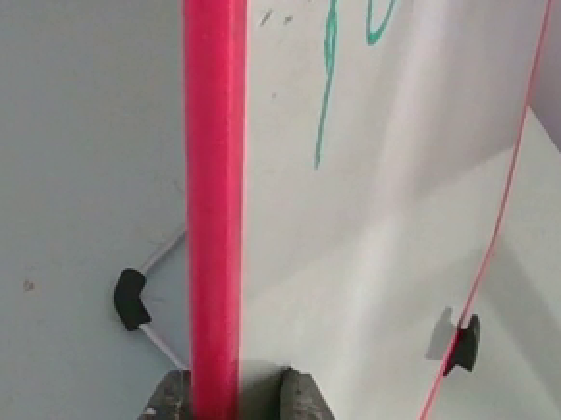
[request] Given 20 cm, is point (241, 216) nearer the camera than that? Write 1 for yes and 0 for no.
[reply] 1
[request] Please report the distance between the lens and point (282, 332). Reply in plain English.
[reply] The scene depth at point (282, 332) is 13.6 cm.
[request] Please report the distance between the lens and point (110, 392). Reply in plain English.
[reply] From the lens, point (110, 392) is about 31.0 cm away.
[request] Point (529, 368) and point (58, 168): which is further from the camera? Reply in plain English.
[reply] Between point (58, 168) and point (529, 368), the one that lies farther from the camera is point (529, 368).
